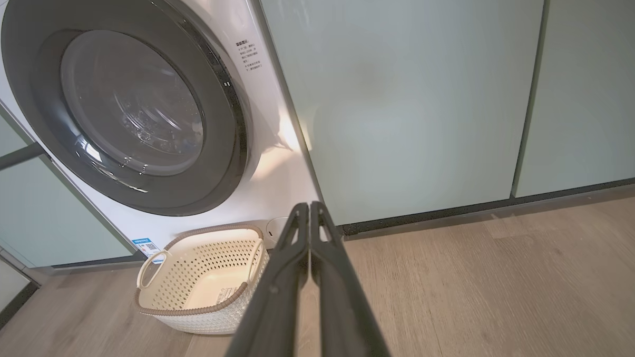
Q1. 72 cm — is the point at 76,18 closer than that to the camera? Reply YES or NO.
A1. YES

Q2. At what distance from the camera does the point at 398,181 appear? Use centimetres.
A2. 56.9 cm

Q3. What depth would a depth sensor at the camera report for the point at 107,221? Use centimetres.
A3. 70.1 cm

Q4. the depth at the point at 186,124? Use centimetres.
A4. 51.5 cm

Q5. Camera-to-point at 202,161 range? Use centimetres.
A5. 52.8 cm

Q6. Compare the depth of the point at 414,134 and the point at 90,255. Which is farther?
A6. the point at 90,255

